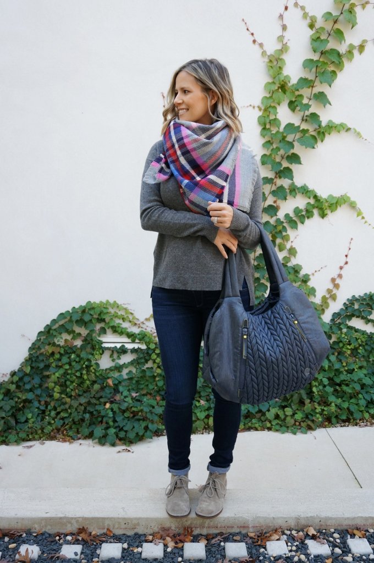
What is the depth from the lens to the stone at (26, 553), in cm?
189.6
